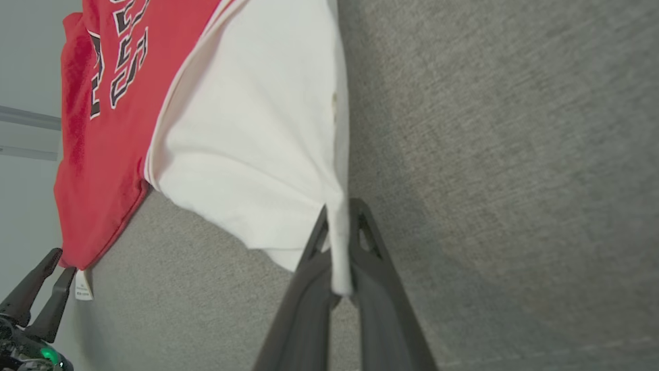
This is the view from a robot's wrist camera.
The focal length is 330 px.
Estimate the distance from the camera to the point at column 441, row 172.
Answer: Roughly 10.0 centimetres.
what depth is the garment located at column 225, row 115 at
Answer: Roughly 15.0 centimetres.
